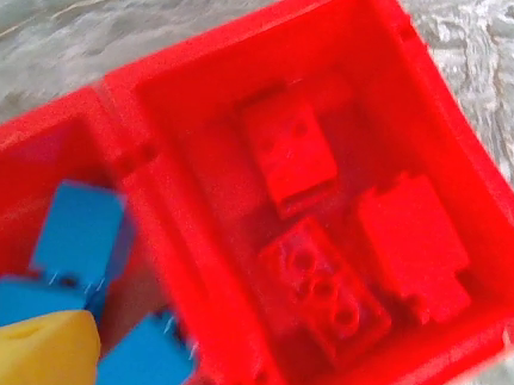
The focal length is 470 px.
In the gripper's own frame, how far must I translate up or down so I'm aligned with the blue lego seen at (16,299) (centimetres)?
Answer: 6.7 centimeters down
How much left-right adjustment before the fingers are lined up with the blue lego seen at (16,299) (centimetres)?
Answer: 12.4 centimeters left
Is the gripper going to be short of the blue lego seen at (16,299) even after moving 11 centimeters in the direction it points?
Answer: no
